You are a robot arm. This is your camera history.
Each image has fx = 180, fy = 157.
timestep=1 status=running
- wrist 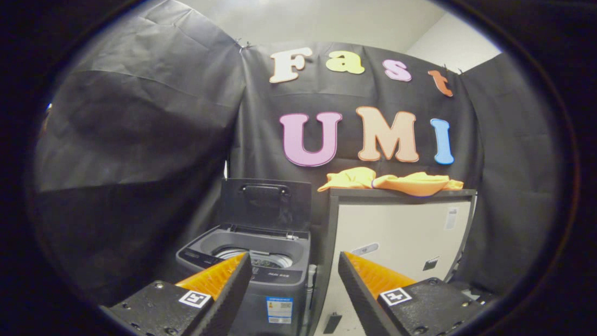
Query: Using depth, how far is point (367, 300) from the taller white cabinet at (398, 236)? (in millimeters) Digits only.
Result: 293
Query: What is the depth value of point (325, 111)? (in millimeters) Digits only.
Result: 845
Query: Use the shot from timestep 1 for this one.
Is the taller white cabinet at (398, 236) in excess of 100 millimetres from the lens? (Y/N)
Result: Y
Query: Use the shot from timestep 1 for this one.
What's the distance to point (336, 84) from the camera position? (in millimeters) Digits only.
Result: 842
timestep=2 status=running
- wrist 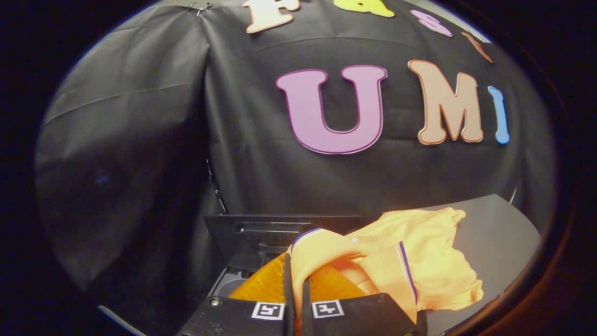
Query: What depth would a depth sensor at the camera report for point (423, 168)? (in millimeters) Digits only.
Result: 469
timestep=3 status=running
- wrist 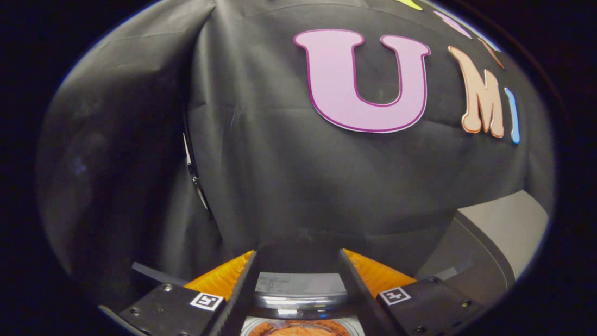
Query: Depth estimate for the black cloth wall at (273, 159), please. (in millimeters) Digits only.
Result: 324
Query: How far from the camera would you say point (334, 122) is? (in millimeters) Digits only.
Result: 297
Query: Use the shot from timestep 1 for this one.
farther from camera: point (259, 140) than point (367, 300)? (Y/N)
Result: Y
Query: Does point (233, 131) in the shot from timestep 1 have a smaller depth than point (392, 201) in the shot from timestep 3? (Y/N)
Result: N
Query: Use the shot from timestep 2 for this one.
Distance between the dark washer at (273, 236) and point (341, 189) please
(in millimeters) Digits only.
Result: 304
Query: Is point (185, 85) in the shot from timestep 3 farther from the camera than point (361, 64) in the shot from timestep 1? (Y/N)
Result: N
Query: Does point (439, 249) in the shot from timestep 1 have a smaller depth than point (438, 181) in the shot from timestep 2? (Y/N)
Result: Y
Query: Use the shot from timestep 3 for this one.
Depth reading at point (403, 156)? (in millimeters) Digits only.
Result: 303
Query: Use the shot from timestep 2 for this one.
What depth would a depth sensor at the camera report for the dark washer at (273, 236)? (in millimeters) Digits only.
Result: 340
